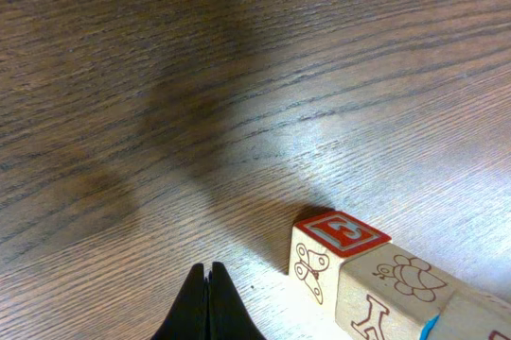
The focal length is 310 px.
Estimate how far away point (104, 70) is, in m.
0.09
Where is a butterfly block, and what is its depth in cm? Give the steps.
Pixel: (333, 237)
Opposite edges: (303, 284), (353, 217)
Apparent size = sqrt((353 - 303)^2 + (284 - 217)^2) = 84 px
True size: about 3.9 cm
Distance from the camera = focal length * true size / apparent size = 310 * 3.9 / 84 = 14.4 cm
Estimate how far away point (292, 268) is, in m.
0.15
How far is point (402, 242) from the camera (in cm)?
19.3
